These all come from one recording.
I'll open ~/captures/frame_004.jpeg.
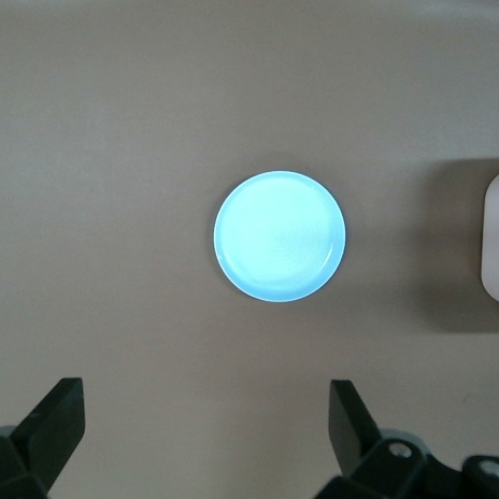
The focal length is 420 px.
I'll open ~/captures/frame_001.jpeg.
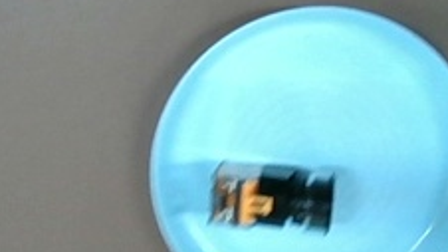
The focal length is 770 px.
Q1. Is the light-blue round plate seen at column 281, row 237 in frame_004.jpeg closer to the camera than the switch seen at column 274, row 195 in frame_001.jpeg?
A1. no

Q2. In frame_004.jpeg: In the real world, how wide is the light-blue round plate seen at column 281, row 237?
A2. 18.8 cm

